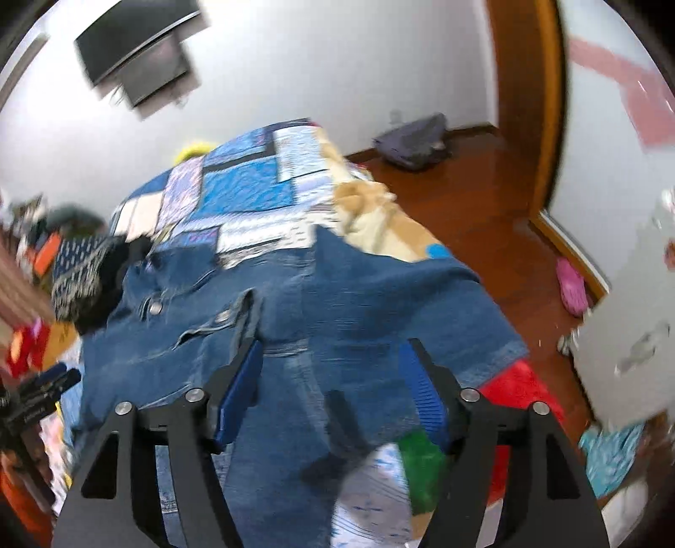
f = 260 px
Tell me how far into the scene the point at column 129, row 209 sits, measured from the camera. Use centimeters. About 62.9 centimeters.
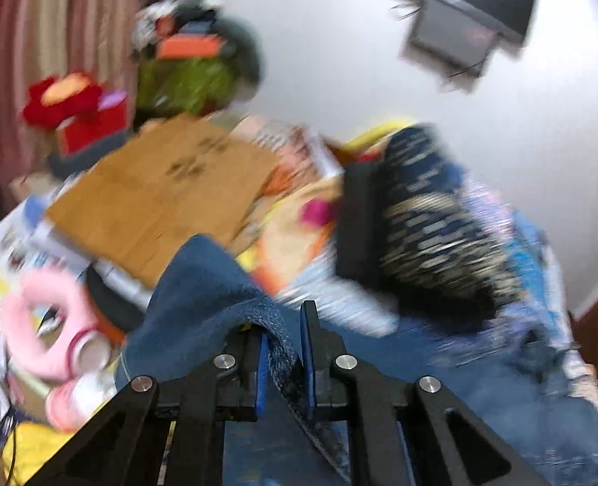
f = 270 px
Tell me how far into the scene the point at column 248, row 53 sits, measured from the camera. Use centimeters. About 110.6 centimeters.
